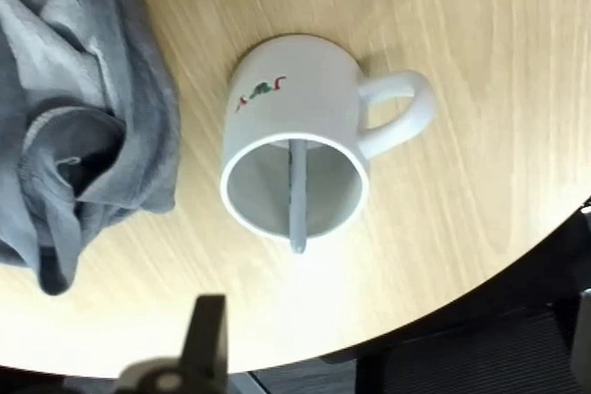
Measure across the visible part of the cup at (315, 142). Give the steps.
True size ≈ 12.7 cm
Edges: (281, 238), (348, 54)
Apparent size = √((348 - 281)² + (238 - 54)²) = 196 px
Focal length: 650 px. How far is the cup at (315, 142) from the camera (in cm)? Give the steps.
Depth = focal length · true size / apparent size = 650 · 12.7 / 196 = 42.1 cm
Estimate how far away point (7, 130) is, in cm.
44.5
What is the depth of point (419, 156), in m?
0.493
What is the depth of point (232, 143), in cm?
38.1
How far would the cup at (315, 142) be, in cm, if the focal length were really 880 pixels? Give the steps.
Depth = focal length · true size / apparent size = 880 · 12.7 / 196 = 57.0 cm
